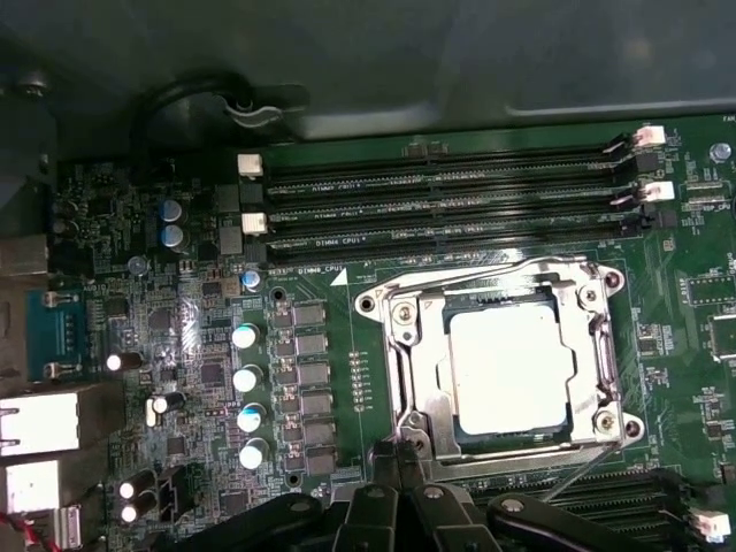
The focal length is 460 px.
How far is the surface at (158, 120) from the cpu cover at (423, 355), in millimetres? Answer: 119 mm
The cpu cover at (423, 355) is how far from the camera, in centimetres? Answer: 16.2 cm
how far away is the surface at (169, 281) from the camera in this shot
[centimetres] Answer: 16.6 cm
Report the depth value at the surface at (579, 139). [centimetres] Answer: 17.6 cm
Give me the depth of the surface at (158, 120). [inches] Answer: 5.7 in
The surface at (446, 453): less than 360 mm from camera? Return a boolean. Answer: true
